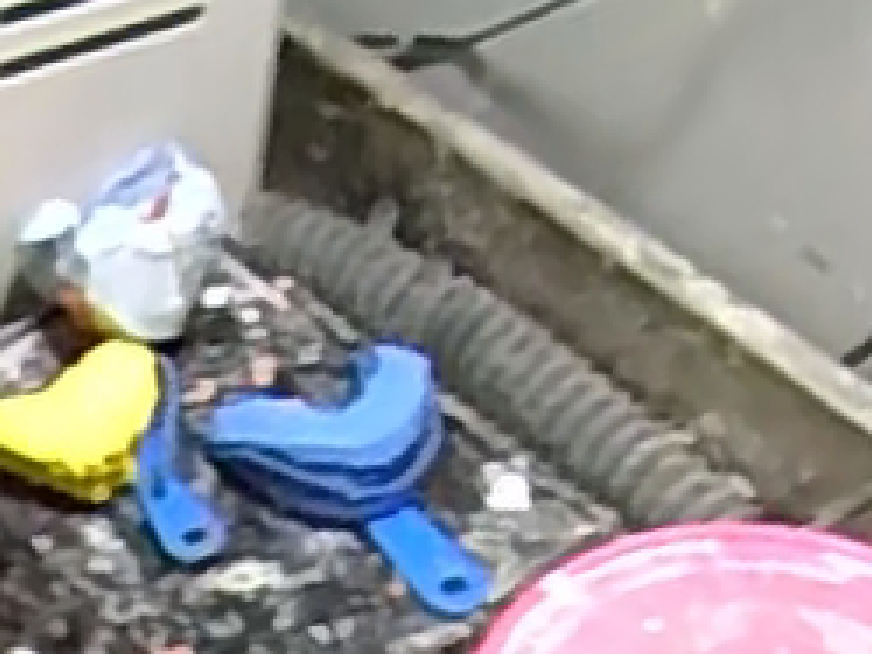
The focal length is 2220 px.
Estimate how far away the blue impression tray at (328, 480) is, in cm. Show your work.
Edge pixels: (364, 347), (465, 617)
Physical size ≈ 9.4 cm
Size in the image = √((465 - 364)² + (617 - 347)²) = 288 px
Depth = focal length · physical size / size in the image = 2220 · 9.4 / 288 = 72.5 cm
